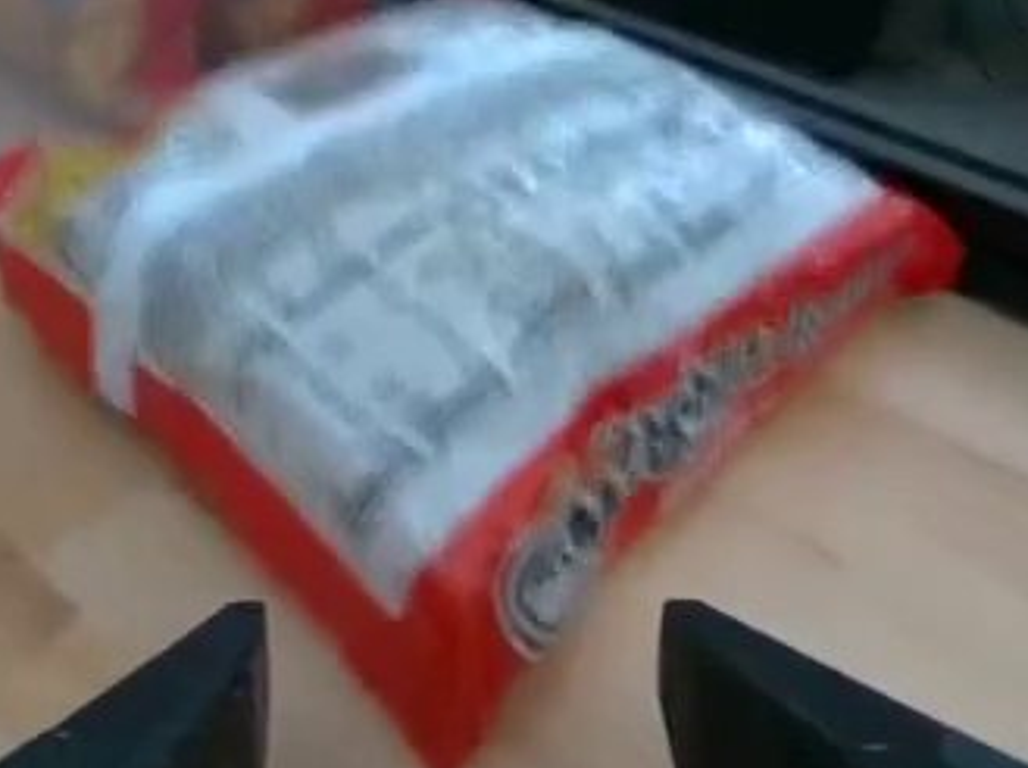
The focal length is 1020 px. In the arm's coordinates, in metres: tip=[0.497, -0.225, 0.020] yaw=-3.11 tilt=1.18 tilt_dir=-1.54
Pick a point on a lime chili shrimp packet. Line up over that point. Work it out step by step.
Lime chili shrimp packet: pixel (454, 276)
Going straight down, the gripper lands at: (475, 656)
Gap right in the picture ≈ -0.001 m
Gap up in the picture ≈ 0.047 m
Picture right, in the arm's axes = (cos(yaw), sin(yaw)) = (cos(-3.11), sin(-3.11)) = (-1.000, -0.032)
Picture up, in the arm's axes = (-sin(yaw), cos(yaw)) = (0.032, -1.000)
Move = gap right × picture right + gap up × picture up = -0.001 × (-1.000, -0.032) + 0.047 × (0.032, -1.000) = (0.003, -0.047) m
Goal = tip + move = (0.497, -0.225) + (0.003, -0.047) = (0.500, -0.272) m
Length of the move = √(0.003² + (-0.047)²) = 0.047 m
Lined up already (within 0.02 m)? 0.047 ≥ 0.02, so no
